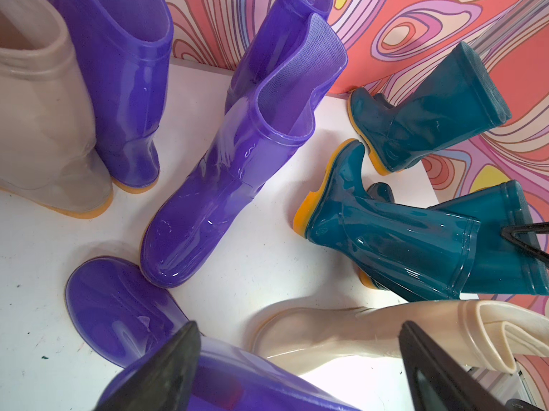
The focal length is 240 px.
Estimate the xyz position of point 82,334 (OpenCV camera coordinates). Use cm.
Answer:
(-20.4, 12.9, 28.3)

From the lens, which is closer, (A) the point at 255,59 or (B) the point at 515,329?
(B) the point at 515,329

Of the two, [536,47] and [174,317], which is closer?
[174,317]

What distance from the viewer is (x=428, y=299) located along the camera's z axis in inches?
13.01

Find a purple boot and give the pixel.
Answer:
(214, 383)

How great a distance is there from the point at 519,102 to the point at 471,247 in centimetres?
50.7

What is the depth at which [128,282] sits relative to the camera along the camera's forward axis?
0.29 m

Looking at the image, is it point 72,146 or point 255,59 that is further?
point 255,59

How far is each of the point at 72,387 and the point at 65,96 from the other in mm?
290

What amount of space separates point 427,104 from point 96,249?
63.7 centimetres

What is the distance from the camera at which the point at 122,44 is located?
15.0 cm

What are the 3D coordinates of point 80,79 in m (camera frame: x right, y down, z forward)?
(-0.118, -0.073, 0.160)

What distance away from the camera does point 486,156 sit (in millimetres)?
623

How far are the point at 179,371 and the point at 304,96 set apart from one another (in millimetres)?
200

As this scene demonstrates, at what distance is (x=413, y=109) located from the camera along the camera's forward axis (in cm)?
51.4

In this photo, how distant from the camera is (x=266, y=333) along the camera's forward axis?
347 millimetres

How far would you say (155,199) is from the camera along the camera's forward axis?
383 mm

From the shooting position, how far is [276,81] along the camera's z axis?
19.0 centimetres
